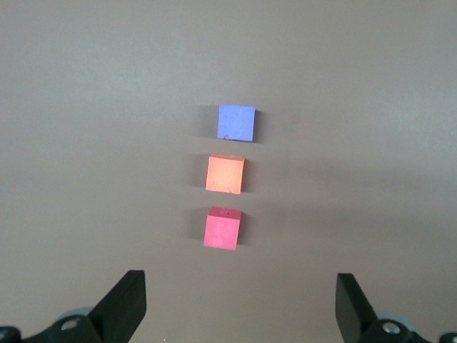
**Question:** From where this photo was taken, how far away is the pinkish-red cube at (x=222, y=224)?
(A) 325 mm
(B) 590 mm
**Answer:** B

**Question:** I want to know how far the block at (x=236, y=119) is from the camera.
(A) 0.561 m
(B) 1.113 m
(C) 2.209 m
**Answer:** A

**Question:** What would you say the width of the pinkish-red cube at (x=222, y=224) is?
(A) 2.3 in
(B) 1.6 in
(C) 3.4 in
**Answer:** A

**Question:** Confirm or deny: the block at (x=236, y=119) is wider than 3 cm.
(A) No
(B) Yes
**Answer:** B

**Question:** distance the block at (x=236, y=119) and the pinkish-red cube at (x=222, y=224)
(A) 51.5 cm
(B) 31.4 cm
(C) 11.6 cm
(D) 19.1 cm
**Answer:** D

